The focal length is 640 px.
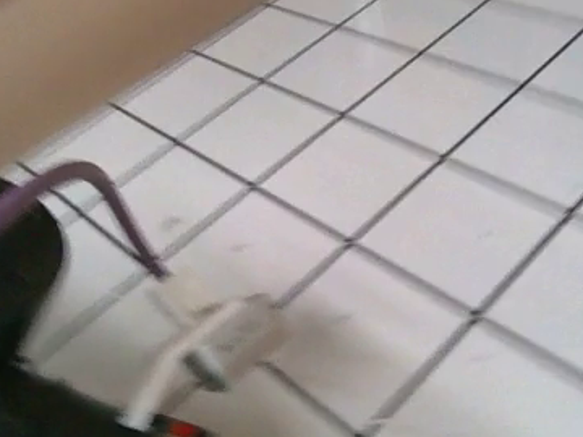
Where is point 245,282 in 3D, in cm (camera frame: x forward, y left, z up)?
(42.1, 3.0, -4.2)

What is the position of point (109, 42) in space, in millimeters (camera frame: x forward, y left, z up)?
(670, 186, 179)

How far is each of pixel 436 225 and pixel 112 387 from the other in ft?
0.752

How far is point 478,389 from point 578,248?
0.382 feet

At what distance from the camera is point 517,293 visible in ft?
1.213

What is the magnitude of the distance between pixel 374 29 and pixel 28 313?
0.494 metres

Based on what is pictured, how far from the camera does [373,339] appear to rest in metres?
0.368

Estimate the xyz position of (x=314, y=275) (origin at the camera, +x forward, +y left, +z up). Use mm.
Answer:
(413, -15, -38)

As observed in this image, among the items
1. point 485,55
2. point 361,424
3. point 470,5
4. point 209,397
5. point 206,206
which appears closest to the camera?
point 361,424

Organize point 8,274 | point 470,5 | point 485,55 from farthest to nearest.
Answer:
point 470,5 > point 485,55 > point 8,274

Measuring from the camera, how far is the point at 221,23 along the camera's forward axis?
27.03 inches

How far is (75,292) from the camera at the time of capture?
0.447 meters

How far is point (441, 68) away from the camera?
54.4 cm

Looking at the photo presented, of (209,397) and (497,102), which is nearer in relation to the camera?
(209,397)

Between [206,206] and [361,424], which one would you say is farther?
[206,206]

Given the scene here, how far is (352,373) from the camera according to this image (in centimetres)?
35.5

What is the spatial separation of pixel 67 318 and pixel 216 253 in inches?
4.31

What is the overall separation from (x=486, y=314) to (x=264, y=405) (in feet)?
0.450

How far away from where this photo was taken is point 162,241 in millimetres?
464

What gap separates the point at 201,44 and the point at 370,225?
0.323 meters

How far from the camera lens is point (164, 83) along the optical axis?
0.621m

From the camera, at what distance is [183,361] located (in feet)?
0.852

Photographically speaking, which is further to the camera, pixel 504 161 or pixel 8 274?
pixel 504 161
